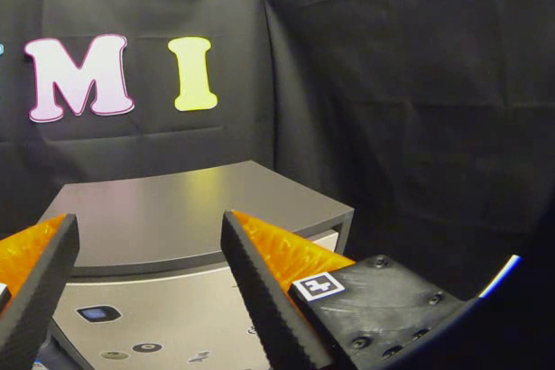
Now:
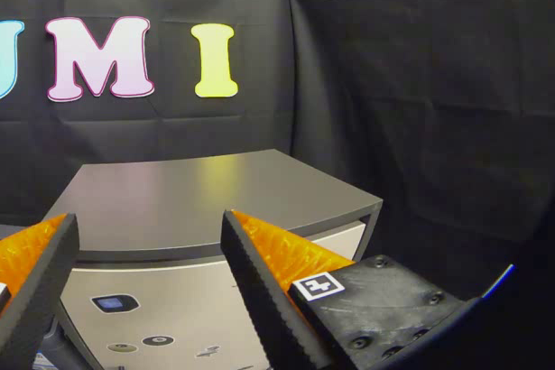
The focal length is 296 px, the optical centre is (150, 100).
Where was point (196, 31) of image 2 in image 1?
[173, 45]
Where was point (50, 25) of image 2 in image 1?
[28, 47]
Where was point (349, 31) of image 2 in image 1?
[325, 37]
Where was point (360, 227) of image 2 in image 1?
[334, 236]
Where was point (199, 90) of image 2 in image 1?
[179, 104]
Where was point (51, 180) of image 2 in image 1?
[39, 198]
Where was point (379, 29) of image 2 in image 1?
[355, 34]
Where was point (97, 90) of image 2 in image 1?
[77, 110]
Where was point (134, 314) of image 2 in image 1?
[123, 323]
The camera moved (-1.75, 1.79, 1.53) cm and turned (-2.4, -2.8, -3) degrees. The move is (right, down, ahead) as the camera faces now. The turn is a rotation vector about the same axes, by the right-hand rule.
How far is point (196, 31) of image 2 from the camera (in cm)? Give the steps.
In image 1: (173, 45)
Lens distortion: too large to triangulate
Depth by eye ≈ 101.8 cm
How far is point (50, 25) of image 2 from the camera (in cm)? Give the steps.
In image 1: (28, 47)
Lens distortion: too large to triangulate
Depth by eye ≈ 93.6 cm
